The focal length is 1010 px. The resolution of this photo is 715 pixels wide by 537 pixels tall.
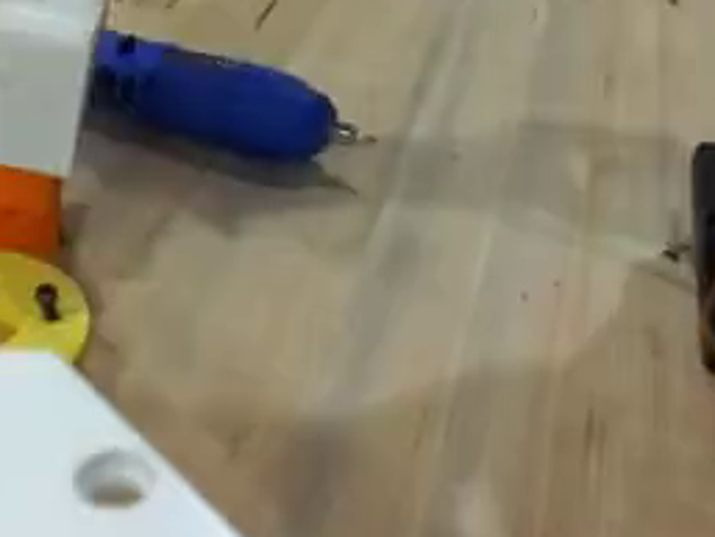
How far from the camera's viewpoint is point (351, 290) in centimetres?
45.9

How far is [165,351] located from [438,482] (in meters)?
0.118

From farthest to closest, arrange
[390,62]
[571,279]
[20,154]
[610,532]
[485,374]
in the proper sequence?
[390,62] → [571,279] → [485,374] → [610,532] → [20,154]

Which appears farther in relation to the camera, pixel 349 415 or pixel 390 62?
pixel 390 62

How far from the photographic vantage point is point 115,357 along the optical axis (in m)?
0.398

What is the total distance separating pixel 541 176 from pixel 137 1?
297mm

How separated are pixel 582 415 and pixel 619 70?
341 mm

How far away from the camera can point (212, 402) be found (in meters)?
0.389

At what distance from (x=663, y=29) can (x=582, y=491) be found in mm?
474

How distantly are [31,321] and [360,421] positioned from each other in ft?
0.438

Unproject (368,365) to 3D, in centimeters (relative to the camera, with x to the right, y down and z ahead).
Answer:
(0.4, 4.0, 42.0)

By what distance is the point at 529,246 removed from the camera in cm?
50.8

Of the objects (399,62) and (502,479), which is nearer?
(502,479)

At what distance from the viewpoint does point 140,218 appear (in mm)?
474

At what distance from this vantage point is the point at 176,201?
48.9cm

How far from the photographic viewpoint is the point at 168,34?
24.87 inches

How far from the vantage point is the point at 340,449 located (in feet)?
1.252

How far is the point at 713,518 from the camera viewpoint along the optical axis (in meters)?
0.389

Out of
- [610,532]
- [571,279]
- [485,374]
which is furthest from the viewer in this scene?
[571,279]

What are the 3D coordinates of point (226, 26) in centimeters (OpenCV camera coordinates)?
(-8.6, -15.9, 65.6)

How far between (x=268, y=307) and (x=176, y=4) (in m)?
0.317

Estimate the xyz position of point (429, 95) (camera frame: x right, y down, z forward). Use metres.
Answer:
(0.043, -0.105, 0.620)

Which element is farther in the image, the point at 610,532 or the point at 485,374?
the point at 485,374
